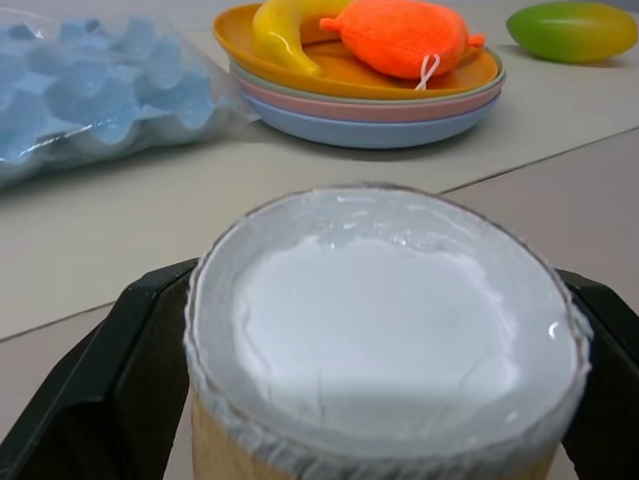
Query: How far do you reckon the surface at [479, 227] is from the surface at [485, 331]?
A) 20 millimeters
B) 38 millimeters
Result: A
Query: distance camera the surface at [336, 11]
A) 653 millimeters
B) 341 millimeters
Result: B
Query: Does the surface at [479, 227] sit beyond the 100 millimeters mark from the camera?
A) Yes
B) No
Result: B
